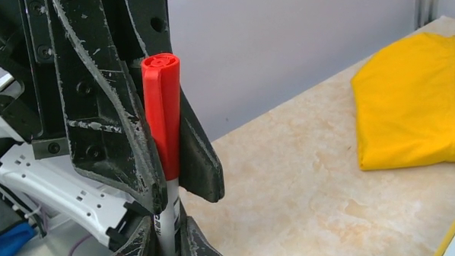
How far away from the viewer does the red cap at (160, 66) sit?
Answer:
10.3 cm
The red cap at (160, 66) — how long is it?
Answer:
3.6 cm
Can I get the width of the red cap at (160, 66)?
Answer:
1.1 cm
